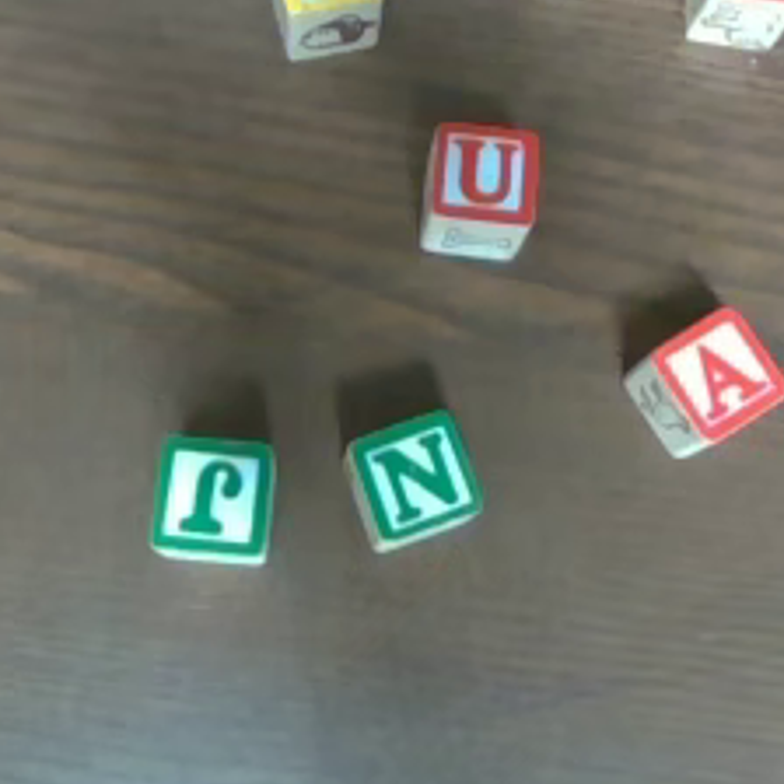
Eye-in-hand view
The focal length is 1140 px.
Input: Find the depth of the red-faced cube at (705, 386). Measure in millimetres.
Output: 316 millimetres
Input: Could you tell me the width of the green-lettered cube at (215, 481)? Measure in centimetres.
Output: 3.0 centimetres
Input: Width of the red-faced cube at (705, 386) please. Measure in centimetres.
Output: 3.9 centimetres
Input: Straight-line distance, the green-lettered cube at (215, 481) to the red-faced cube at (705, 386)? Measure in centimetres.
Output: 13.7 centimetres
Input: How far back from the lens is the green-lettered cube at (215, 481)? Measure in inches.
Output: 11.9 inches
